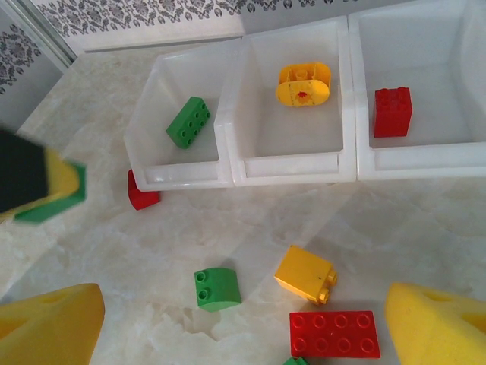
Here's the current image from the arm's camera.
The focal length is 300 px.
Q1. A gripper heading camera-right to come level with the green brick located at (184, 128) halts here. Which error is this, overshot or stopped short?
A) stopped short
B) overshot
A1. B

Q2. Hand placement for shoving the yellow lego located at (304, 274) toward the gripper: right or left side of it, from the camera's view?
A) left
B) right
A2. B

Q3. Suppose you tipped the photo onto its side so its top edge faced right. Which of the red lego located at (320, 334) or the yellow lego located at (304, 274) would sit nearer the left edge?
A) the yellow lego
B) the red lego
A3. B

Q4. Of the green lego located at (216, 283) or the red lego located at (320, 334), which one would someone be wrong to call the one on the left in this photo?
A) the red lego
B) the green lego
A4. A

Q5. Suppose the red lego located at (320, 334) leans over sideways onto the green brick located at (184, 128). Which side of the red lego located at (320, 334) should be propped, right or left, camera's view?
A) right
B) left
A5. B

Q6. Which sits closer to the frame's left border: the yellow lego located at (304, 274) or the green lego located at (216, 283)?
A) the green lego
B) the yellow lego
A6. A

